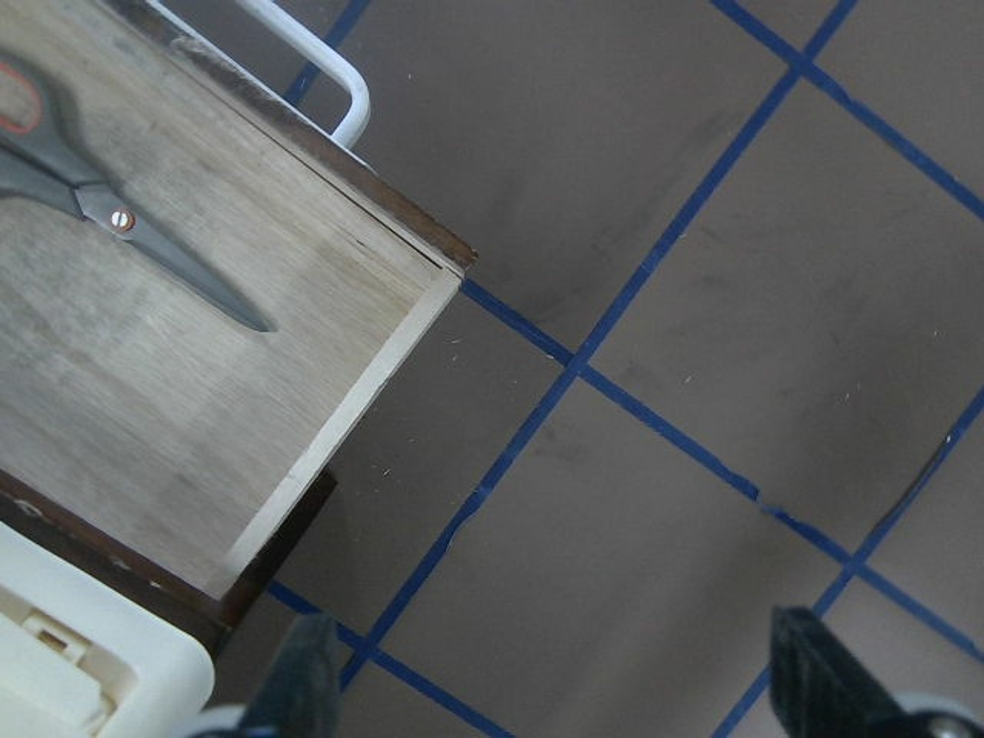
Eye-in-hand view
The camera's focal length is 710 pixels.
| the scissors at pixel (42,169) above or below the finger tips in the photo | Above |
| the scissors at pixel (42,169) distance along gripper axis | 18cm |
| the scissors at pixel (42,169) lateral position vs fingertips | 22cm to the left |
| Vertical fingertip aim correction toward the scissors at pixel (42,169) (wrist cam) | Up |
